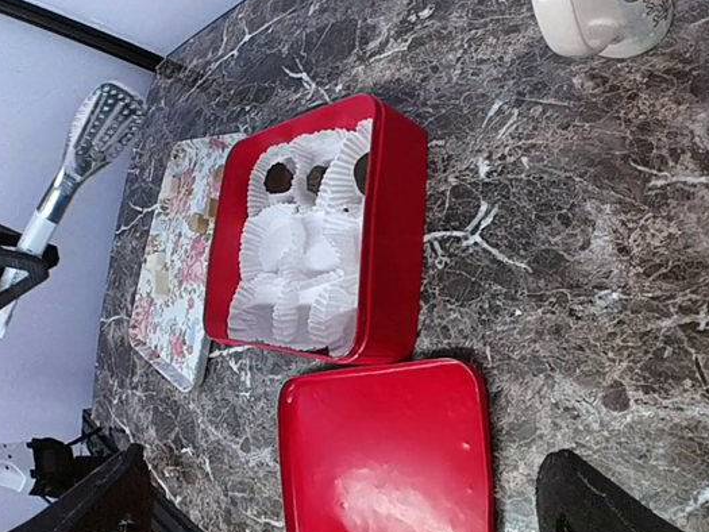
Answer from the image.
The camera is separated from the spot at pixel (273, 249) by 407 millimetres.
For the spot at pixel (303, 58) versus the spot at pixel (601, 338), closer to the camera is the spot at pixel (601, 338).
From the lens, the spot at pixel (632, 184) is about 230 millimetres away.
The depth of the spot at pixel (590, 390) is 229 millimetres.
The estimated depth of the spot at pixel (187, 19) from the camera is 705 millimetres.
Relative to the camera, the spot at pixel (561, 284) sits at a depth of 252 millimetres.
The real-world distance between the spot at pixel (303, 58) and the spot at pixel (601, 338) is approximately 403 millimetres.
